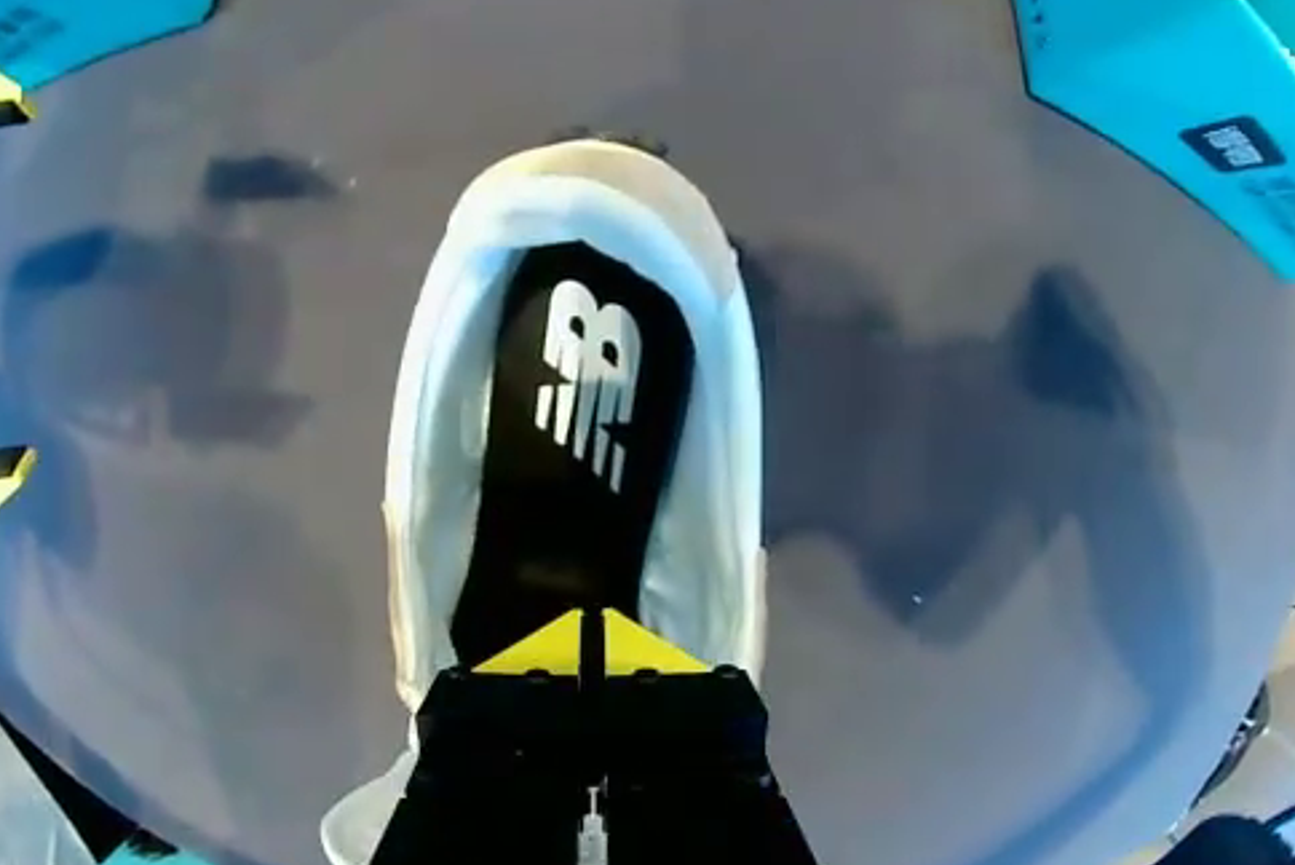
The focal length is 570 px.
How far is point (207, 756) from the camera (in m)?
0.258
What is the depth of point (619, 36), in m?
0.187
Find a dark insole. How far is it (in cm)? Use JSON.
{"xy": [595, 344], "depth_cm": 16.2}
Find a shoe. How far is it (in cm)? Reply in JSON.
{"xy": [576, 419], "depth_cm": 16.6}
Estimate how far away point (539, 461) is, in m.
0.168
